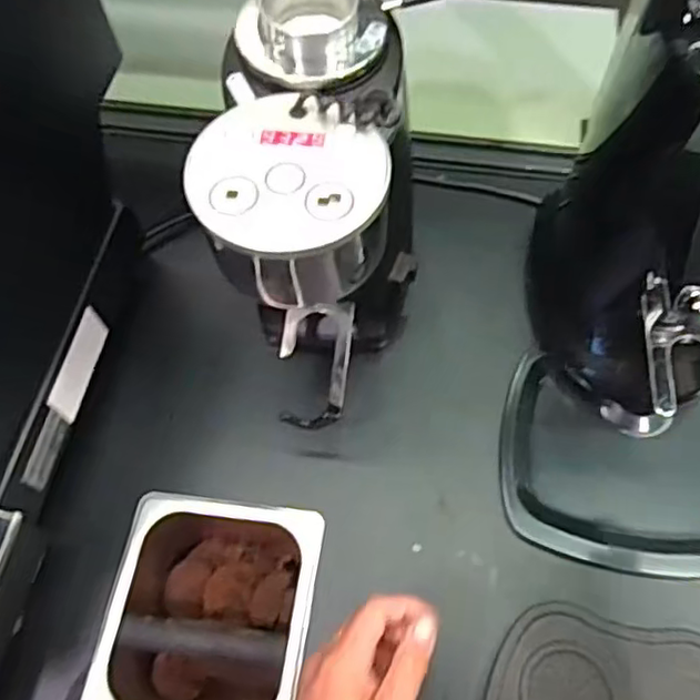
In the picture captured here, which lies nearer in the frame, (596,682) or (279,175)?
(279,175)

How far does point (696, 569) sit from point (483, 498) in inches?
6.93

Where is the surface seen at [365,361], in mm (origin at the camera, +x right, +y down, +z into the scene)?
(16, 10, 676)

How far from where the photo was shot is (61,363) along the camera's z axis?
587mm

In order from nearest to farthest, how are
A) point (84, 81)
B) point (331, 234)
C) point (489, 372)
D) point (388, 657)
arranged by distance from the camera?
point (331, 234) → point (388, 657) → point (84, 81) → point (489, 372)

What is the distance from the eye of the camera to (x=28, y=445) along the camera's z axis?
1.840 ft

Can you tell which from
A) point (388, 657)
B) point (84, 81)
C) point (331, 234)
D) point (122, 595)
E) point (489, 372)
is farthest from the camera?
point (489, 372)

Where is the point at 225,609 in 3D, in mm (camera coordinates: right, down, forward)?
(-108, 226, 626)

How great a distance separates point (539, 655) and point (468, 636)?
0.184 ft

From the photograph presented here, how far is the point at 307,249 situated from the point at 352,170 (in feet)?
0.183

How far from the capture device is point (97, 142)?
57.5cm

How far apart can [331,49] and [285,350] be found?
0.841 feet

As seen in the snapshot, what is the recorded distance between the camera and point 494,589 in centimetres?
57.4

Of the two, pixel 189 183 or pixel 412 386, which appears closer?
pixel 189 183

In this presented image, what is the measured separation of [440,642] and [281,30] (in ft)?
1.554

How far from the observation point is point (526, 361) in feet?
2.156

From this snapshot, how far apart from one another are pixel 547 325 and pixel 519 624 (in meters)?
0.266

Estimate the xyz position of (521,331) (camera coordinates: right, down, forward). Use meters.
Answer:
(0.172, -0.019, 0.676)

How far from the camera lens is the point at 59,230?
0.558 meters

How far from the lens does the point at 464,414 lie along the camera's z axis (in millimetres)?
643

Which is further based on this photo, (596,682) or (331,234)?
(596,682)

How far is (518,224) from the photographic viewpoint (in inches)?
27.52

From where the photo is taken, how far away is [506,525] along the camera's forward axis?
59.2cm
